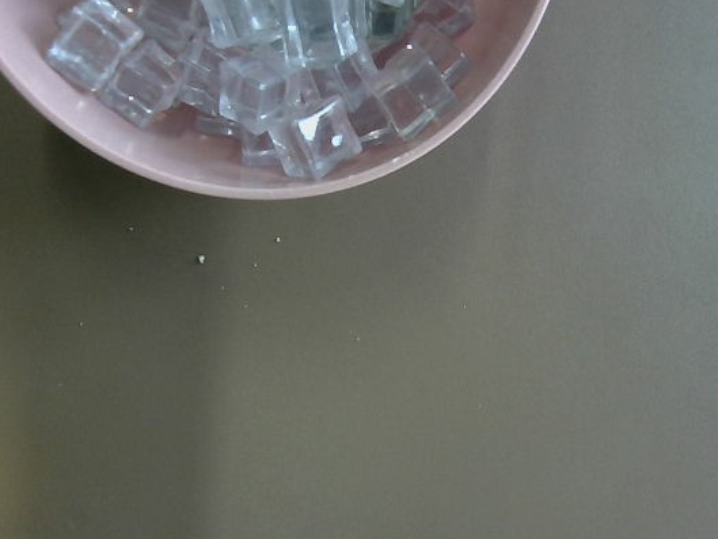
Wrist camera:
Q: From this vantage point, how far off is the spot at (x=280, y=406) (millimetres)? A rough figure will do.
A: approx. 313 millimeters
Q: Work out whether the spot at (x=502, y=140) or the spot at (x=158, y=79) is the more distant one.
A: the spot at (x=502, y=140)
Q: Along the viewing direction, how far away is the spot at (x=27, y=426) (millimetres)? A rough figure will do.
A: approx. 310 millimeters
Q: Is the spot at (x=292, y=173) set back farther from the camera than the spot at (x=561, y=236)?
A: no
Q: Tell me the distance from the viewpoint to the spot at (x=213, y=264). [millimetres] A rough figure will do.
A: approx. 304 millimeters
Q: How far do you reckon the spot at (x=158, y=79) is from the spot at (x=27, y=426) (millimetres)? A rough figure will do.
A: approx. 184 millimeters
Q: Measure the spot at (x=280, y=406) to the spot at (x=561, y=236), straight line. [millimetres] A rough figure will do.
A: approx. 163 millimeters
